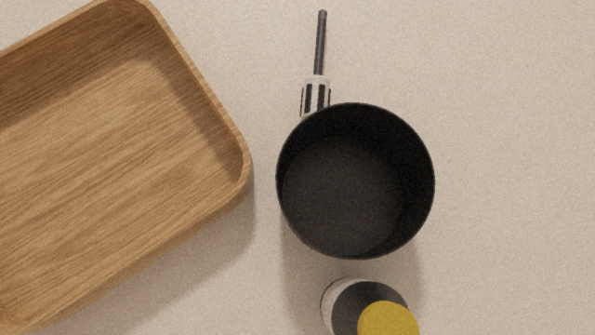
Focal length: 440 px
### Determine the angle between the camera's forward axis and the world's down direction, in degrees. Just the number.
13

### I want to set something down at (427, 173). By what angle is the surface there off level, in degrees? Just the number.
89

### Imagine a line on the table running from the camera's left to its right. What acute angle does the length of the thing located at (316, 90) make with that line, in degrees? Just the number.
85

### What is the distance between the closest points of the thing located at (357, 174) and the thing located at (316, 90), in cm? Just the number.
1

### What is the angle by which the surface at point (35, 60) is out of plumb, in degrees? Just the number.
0

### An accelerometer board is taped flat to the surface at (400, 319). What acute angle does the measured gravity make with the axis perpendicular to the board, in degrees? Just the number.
0

